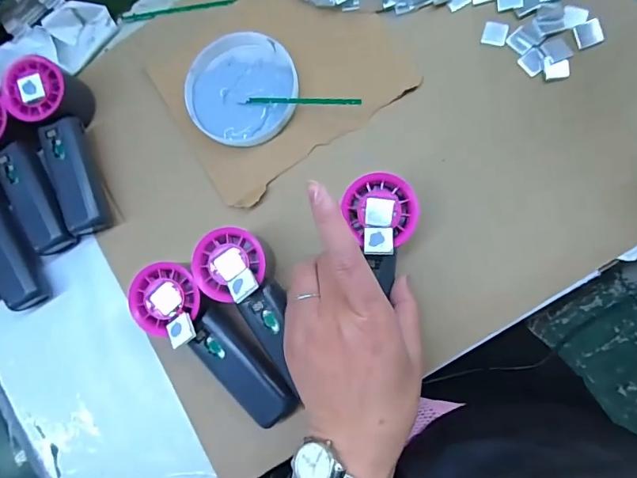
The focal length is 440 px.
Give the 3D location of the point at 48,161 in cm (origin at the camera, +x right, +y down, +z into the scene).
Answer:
(-24.1, -7.0, 39.7)

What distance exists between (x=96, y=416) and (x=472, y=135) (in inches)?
16.28

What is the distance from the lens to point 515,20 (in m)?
0.382

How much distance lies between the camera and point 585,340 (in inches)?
39.40

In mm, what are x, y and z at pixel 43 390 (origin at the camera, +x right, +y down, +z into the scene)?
(-255, 141, 412)

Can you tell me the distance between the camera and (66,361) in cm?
41.3

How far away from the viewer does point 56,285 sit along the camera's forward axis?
1.377 ft

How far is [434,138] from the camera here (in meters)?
0.381

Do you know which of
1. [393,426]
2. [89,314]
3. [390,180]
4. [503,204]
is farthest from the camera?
[89,314]

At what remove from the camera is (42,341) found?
41.7 cm

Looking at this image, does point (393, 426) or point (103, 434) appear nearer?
point (393, 426)

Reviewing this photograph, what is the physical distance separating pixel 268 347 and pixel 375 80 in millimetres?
245

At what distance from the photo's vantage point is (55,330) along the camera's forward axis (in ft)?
1.371

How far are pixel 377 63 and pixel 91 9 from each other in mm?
294

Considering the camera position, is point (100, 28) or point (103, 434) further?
point (100, 28)

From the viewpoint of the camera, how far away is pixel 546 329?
998 millimetres

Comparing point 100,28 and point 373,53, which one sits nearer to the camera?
point 373,53

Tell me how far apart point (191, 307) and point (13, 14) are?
0.370 metres

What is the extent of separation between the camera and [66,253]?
420 mm

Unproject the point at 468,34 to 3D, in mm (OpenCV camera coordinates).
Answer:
(131, -179, 388)

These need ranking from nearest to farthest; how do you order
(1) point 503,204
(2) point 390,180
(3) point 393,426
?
(3) point 393,426 < (2) point 390,180 < (1) point 503,204

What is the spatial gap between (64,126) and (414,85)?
12.32 inches

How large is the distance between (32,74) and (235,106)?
0.177 meters
